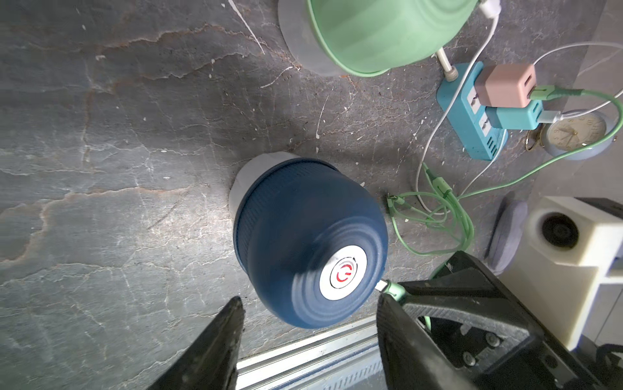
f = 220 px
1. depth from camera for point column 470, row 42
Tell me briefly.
Close to 28.5 centimeters.
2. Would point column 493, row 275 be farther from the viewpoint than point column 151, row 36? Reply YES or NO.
YES
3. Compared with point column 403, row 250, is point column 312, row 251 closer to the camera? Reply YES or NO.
YES
